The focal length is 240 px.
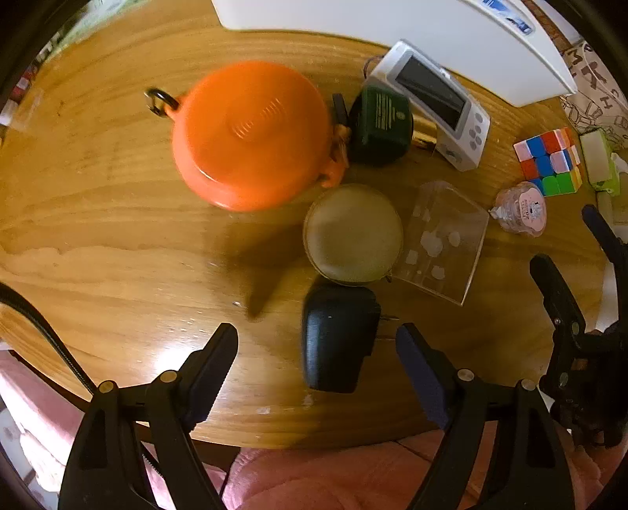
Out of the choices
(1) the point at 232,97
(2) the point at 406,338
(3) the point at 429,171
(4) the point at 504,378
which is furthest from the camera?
(4) the point at 504,378

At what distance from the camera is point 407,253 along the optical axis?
0.454ft

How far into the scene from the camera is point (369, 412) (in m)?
0.146

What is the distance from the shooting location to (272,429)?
139 mm

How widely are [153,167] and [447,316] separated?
0.218 metres

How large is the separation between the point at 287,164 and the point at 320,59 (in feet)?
0.348

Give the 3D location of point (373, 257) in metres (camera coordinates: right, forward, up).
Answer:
(0.030, 0.120, 0.003)

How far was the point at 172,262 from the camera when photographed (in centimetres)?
12.3

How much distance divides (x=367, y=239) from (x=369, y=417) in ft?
0.419

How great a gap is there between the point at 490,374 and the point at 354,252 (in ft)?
0.600

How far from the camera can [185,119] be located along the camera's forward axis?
0.076m

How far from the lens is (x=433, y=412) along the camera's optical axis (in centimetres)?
6.5

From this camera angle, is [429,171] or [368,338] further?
[429,171]

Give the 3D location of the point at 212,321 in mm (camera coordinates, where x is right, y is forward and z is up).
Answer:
(-60, 129, -34)

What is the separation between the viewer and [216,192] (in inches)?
3.56

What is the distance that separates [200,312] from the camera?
0.419 feet

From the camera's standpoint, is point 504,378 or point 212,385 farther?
point 504,378

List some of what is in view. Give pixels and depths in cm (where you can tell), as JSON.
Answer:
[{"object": "wooden table", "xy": [118, 235], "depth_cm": 11.7}, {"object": "clear plastic case", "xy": [442, 242]}, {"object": "black plug adapter", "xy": [338, 337], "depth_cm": 11.2}, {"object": "round beige tin", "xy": [353, 234], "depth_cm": 11.7}]
